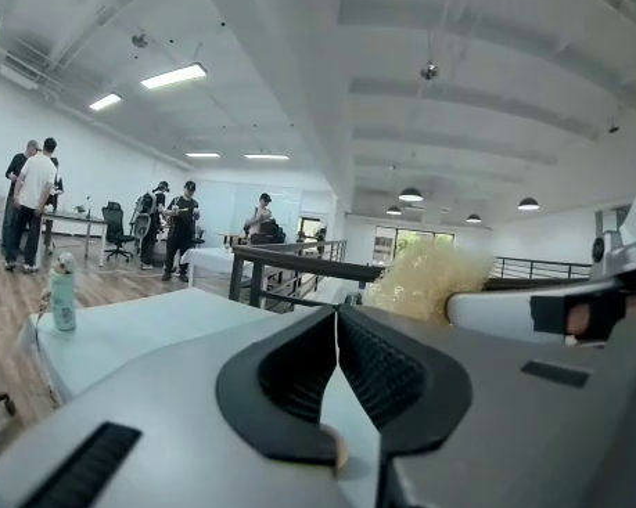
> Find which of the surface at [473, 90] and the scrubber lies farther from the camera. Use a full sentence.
Depth comparison of the surface at [473, 90] and the scrubber: the farther is the surface at [473, 90].
